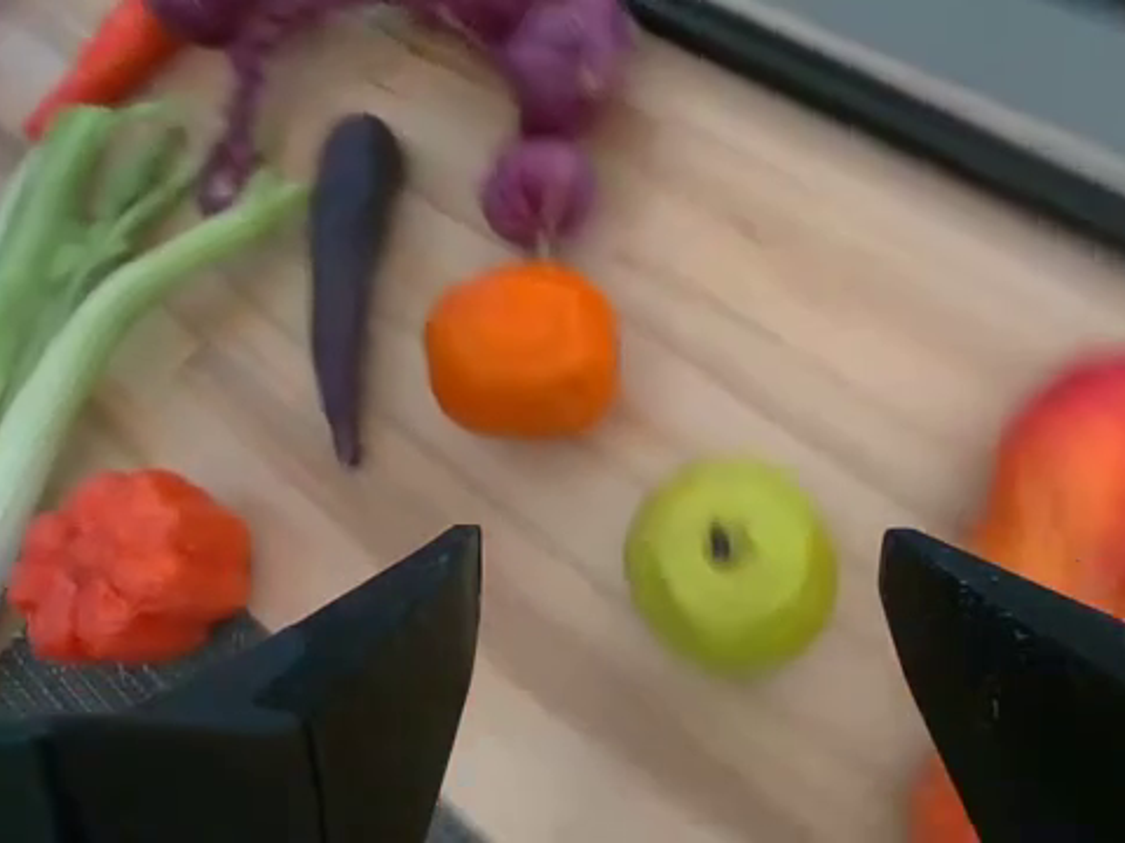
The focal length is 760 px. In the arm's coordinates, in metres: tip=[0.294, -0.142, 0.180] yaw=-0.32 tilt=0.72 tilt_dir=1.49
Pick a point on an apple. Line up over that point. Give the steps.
Apple: at (732, 570)
Where the gripper would land: (743, 628)
Offset right in the image: about -0.002 m
Offset up in the image: about 0.017 m
Image right, in the arm's axes = (cos(yaw), sin(yaw)) = (cos(-0.32), sin(-0.32)) = (0.949, -0.315)
Image up, in the arm's axes = (-sin(yaw), cos(yaw)) = (0.315, 0.949)
Move = offset right * image right + offset up * image up = -0.002 * (0.949, -0.315) + 0.017 * (0.315, 0.949) = (0.003, 0.017) m
New position = tip + move = (0.294, -0.142) + (0.003, 0.017) = (0.297, -0.125) m
Length of the move = sqrt(0.003^2 + 0.017^2) = 0.017 m
Lined up before the move (within 0.02 m)? 0.017 < 0.02, so yes
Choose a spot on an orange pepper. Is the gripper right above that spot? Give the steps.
Orange pepper: at (134, 565)
Where the gripper would land: (743, 628)
Offset right in the image: about -0.220 m
Offset up in the image: about 0.025 m
Image right, in the arm's axes = (cos(yaw), sin(yaw)) = (cos(-0.32), sin(-0.32)) = (0.949, -0.315)
Image up, in the arm's axes = (-sin(yaw), cos(yaw)) = (0.315, 0.949)
Move = offset right * image right + offset up * image up = -0.220 * (0.949, -0.315) + 0.025 * (0.315, 0.949) = (-0.201, 0.093) m
New position = tip + move = (0.294, -0.142) + (-0.201, 0.093) = (0.093, -0.049) m
Length of the move = sqrt((-0.201)^2 + 0.093^2) = 0.221 m
Lined up (within 0.02 m)? 0.221 >= 0.02, so no
